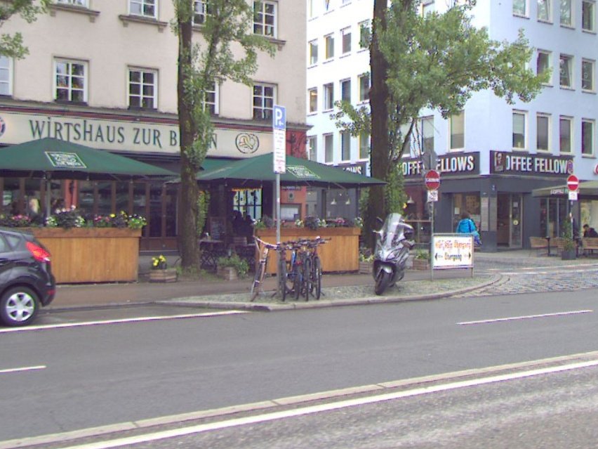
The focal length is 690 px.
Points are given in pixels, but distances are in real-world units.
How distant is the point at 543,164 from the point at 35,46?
77.4 ft

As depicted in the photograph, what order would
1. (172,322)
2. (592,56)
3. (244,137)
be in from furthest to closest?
(592,56)
(244,137)
(172,322)

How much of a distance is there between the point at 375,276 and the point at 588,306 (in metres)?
3.86

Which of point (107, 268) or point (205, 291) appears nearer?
point (205, 291)

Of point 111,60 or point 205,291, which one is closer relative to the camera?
point 205,291

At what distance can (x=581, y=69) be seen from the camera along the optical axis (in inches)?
1507

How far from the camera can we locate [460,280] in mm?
15371

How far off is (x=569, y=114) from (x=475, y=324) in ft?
92.1

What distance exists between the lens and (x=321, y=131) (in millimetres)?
42251

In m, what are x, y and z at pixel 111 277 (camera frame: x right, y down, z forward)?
(-4.19, 1.12, 15.30)

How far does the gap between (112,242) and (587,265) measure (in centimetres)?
1316

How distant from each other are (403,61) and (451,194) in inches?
571

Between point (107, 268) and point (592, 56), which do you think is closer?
point (107, 268)

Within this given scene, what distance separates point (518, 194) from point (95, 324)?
2695 cm

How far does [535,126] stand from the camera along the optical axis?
3352 cm

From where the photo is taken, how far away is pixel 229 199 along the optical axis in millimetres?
24937

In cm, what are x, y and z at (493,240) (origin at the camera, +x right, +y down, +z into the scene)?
(927, 72, 3365)

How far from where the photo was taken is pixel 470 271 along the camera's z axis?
17506 mm

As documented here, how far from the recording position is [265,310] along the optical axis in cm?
1158

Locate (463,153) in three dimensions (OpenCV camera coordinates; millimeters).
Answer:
(7574, -3166, 32308)

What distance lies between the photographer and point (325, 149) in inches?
1675

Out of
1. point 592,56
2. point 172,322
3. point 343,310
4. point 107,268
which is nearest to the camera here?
point 172,322

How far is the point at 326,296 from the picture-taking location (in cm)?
1252
